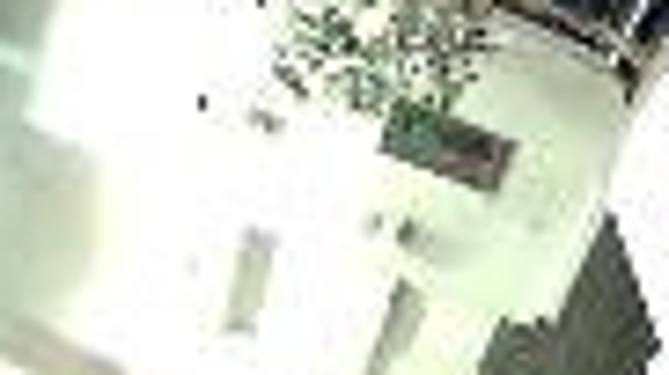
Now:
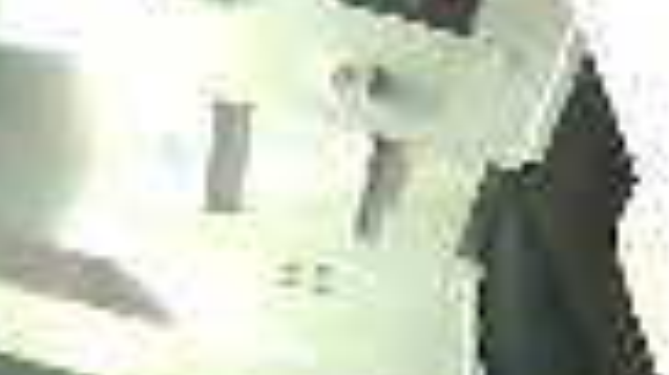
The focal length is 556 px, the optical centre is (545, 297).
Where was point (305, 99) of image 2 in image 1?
[333, 235]
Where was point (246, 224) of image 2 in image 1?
[257, 348]
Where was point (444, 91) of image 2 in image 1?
[467, 247]
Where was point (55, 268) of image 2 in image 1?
[62, 359]
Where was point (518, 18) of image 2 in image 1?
[543, 184]
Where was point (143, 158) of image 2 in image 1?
[165, 268]
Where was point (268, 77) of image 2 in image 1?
[299, 209]
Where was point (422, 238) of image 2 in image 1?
out of view
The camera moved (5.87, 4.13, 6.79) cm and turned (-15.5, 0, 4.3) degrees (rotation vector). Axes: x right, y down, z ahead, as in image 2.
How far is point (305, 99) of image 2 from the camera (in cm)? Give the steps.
Match in image 1: (333, 235)
Lens distortion: too large to triangulate
Depth by eye ≈ 316.8 cm
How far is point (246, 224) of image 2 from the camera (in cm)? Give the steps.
Match in image 1: (257, 348)
Lens distortion: too large to triangulate
Depth by eye ≈ 376.3 cm
